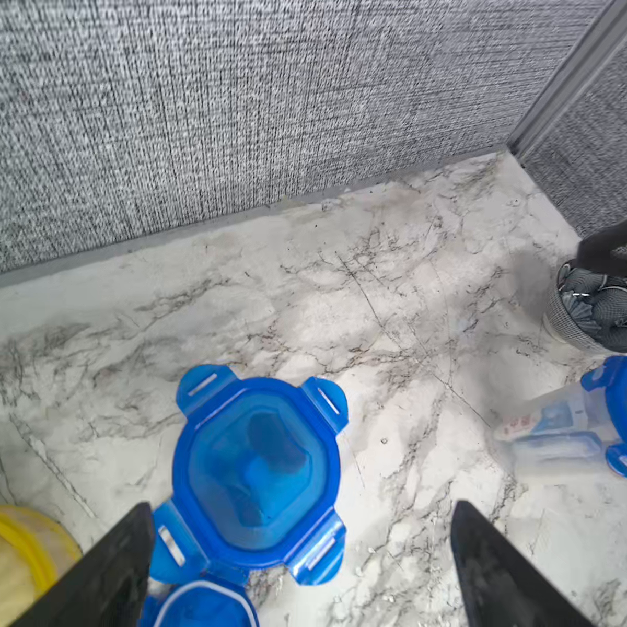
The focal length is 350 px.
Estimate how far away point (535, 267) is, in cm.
48.3
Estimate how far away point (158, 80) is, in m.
0.301
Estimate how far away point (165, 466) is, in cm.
29.3
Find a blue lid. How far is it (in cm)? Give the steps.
Location: (247, 514)
Opposite edges: (173, 473), (338, 483)
Apparent span = √((338 - 173)² + (483 - 473)²) = 165 px
Real span ≈ 8.2 cm
Distance = focal length · real span / apparent span = 350 · 8.2 / 165 = 17.4 cm
